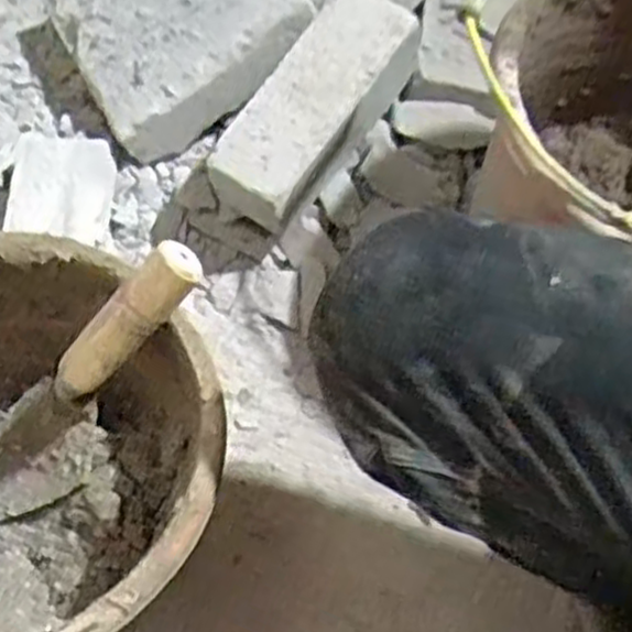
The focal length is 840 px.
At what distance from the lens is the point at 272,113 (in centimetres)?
67.7

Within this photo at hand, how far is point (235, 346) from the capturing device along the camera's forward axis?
2.352 ft

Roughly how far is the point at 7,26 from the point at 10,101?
110 millimetres

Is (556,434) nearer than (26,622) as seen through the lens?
Yes

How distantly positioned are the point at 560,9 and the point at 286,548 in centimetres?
44.6

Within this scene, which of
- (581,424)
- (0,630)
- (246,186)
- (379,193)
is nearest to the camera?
(581,424)

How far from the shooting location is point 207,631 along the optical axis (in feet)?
1.993

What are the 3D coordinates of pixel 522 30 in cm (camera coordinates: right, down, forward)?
(13.5, -18.8, 57.7)

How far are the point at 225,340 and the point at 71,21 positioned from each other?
0.341 m

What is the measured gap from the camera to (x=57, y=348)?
0.603 metres

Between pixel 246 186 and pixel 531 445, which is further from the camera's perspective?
pixel 246 186

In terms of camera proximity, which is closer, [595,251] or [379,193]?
[595,251]

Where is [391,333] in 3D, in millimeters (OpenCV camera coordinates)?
(34, 8, 389)

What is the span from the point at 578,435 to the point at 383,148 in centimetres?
43.1

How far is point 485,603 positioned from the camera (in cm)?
64.5

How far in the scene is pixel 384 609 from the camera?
635 millimetres

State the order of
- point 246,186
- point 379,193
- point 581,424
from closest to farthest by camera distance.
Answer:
point 581,424, point 246,186, point 379,193

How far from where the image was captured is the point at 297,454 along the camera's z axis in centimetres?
67.5

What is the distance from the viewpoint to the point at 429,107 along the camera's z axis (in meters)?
0.777

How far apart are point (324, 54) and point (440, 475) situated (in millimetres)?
414

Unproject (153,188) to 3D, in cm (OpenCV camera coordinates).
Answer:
(-14.9, -11.6, 76.4)

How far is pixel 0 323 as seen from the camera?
574 mm

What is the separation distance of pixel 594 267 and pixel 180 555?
258 mm
